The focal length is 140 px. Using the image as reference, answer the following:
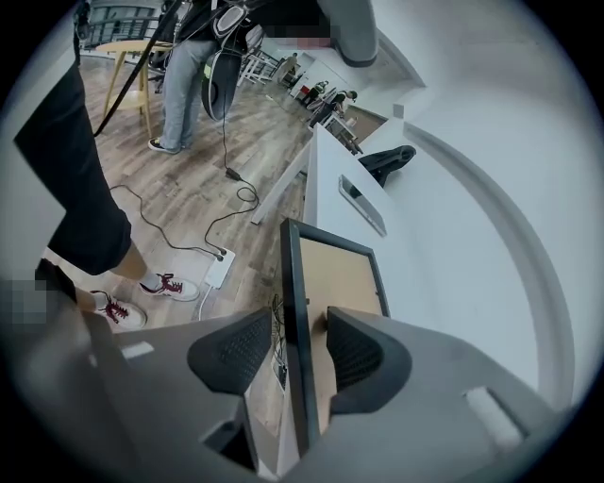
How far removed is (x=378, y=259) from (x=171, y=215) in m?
1.148

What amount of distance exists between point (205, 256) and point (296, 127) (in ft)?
12.219

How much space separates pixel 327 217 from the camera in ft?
0.671

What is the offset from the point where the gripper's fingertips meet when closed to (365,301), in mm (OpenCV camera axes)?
(86, 21, 48)

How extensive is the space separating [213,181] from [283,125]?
8.283ft

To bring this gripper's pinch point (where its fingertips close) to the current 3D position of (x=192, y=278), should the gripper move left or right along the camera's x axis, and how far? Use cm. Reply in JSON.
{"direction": "left", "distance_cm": 62.1}

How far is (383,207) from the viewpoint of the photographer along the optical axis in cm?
50.2

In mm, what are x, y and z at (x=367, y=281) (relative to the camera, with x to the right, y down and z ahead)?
(89, 55, 173)

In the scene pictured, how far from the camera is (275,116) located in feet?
8.638

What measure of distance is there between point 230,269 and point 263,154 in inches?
60.15

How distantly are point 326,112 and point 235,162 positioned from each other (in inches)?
149.01

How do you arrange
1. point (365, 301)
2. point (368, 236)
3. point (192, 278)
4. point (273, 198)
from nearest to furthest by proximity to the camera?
point (365, 301), point (368, 236), point (192, 278), point (273, 198)

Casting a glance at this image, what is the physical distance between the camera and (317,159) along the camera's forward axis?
0.284 metres

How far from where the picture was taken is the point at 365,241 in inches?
9.94

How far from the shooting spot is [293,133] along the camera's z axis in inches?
104.53

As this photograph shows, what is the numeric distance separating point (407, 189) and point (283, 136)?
2.258 m

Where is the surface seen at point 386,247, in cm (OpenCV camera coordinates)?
(21.2, 1.9, 31.8)

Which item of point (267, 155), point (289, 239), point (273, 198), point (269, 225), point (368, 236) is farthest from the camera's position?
point (267, 155)

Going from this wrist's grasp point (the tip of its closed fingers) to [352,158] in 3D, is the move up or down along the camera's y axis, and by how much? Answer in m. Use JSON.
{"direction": "up", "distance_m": 0.409}

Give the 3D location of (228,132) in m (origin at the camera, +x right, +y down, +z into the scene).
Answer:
(-0.900, -1.361, 1.448)

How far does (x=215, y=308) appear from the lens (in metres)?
0.711

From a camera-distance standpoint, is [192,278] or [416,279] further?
[192,278]

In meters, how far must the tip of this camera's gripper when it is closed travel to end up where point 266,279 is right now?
0.935

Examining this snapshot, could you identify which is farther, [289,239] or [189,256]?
[189,256]

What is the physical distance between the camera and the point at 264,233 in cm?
114.9

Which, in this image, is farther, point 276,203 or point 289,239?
point 276,203

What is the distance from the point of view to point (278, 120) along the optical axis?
2.621 m
